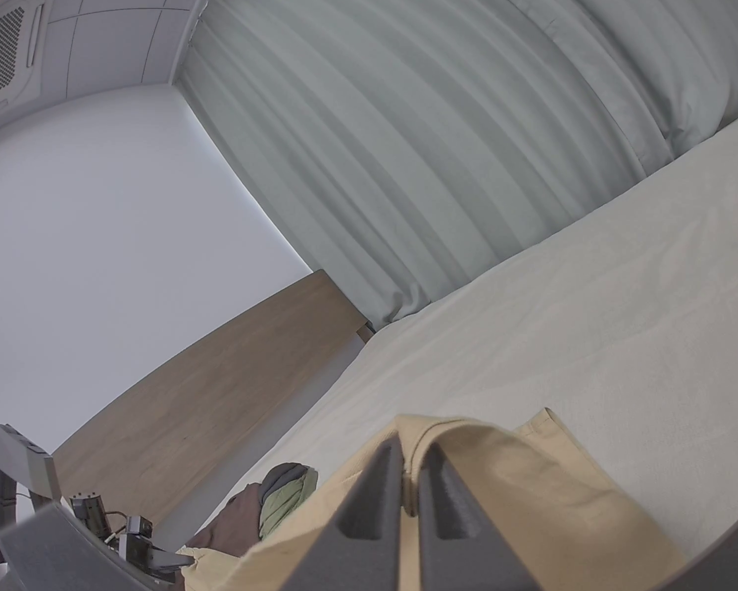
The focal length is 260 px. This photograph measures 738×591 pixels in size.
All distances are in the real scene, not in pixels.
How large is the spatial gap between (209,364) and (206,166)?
1.221 meters

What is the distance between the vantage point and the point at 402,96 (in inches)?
31.76

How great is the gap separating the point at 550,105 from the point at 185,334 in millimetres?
1590

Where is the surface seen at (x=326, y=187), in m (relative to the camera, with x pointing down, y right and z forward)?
(-0.513, -0.208, 1.184)

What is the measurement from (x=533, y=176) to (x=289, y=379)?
1.205m

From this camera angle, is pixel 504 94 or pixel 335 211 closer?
pixel 504 94

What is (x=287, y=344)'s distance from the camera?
1.126 metres

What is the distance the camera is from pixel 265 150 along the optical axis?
1252 millimetres

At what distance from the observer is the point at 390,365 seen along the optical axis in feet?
2.488

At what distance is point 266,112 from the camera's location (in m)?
1.171

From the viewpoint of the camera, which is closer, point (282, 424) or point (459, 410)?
point (459, 410)

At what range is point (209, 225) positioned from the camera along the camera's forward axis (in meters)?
1.265

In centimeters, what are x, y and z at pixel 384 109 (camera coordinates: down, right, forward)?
(-73.1, 4.2, 88.9)

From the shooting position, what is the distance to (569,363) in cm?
24.8

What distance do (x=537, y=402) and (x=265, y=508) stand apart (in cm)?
48.7

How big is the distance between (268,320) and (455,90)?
46.12 inches

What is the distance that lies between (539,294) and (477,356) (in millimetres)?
194

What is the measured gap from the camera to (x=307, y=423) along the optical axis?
0.788 m

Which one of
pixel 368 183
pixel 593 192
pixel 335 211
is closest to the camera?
pixel 593 192

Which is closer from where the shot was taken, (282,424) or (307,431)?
(307,431)

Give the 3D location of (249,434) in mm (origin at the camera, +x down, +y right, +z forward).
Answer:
(504, -456, 849)

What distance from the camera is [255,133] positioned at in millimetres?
1223

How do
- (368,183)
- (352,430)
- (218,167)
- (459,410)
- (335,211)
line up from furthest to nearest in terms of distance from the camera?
(218,167), (335,211), (368,183), (352,430), (459,410)
